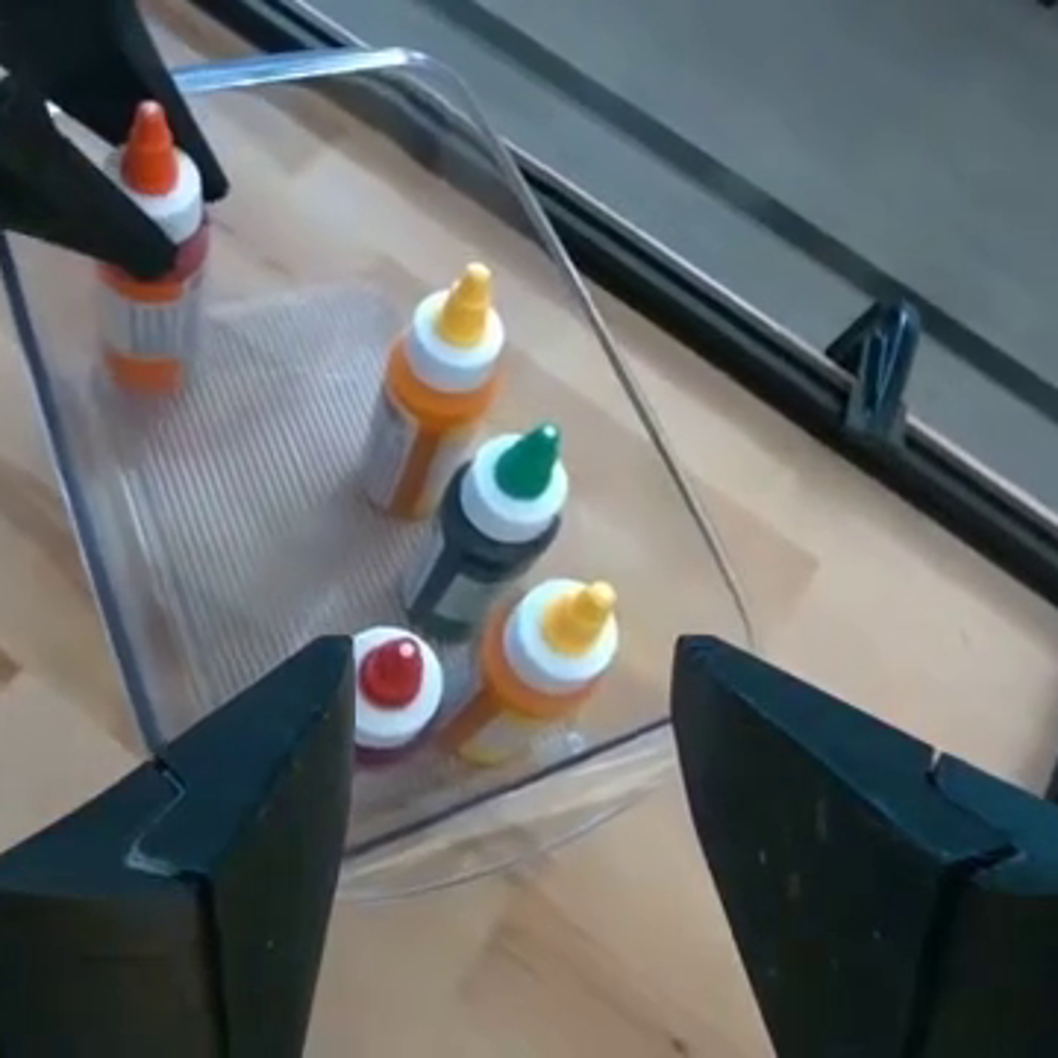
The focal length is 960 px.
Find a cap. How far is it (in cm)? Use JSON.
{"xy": [577, 615], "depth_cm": 23.8}
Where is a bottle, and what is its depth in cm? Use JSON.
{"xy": [439, 368], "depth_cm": 28.0}
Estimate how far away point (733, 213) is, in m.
1.684
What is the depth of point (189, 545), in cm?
33.9
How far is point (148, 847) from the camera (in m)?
0.062
